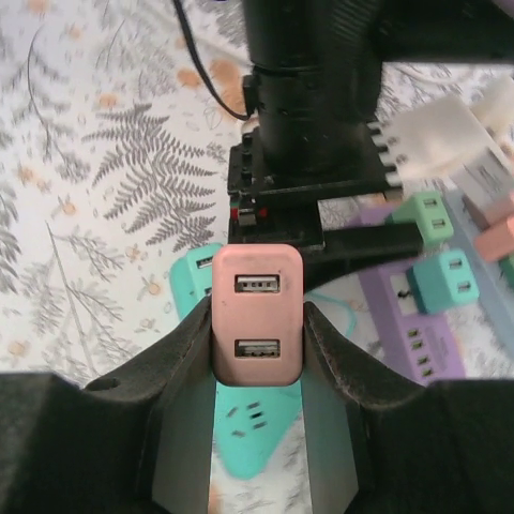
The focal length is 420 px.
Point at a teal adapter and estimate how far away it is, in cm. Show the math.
Location: (446, 281)
Edge pixels: (412, 293), (471, 271)
Size in the image = √((471 - 412)² + (293 - 271)²) = 63 px
Actual size ≈ 5.0 cm
Distance from the camera = focal length · actual size / size in the image = 420 · 5.0 / 63 = 33.3 cm
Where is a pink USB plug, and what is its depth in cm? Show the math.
Location: (258, 316)
Edge pixels: (257, 244), (257, 386)
Size in the image = 386 - 244 = 142 px
Actual size ≈ 3.9 cm
Distance from the camera = focal length · actual size / size in the image = 420 · 3.9 / 142 = 11.5 cm
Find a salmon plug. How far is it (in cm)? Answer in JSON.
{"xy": [512, 236], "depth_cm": 35.5}
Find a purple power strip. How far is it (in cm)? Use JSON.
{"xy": [424, 337], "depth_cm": 33.6}
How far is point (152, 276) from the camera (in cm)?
31.9
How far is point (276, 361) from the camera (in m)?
0.11
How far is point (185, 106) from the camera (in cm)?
38.7
